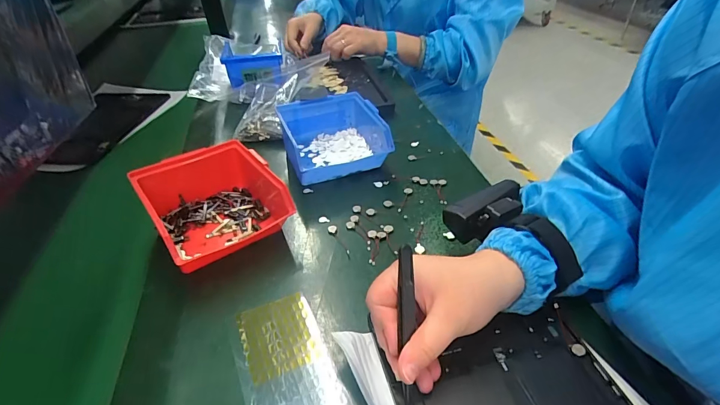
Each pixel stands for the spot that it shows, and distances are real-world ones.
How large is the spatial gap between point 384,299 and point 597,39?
2572 mm

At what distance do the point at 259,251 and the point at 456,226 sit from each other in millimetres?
200

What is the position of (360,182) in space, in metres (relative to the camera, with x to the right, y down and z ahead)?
(0.000, -0.026, 0.478)

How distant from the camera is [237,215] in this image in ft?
1.353

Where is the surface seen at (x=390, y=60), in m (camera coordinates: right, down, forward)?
(0.059, -0.282, 0.746)

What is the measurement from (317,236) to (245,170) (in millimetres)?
130

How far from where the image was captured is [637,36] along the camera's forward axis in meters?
2.225

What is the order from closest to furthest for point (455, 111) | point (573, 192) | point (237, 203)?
point (573, 192) < point (237, 203) < point (455, 111)

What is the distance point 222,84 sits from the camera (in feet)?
2.348

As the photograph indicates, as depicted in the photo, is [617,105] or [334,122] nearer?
[617,105]

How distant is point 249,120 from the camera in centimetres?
57.6

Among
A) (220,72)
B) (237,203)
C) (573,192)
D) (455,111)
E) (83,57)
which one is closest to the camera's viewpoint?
(573,192)

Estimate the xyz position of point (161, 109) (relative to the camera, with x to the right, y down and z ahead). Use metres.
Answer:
(-0.338, -0.158, 0.629)

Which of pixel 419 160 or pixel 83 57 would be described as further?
pixel 83 57

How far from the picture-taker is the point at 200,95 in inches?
25.52

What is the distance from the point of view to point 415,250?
0.376 meters

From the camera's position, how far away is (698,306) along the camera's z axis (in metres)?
0.209

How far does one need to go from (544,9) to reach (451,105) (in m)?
2.092

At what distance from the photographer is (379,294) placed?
0.875 feet

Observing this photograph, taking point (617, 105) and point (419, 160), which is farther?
point (419, 160)

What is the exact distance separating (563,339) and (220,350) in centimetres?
27.6

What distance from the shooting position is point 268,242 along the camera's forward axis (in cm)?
39.5

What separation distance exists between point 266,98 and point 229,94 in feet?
0.242
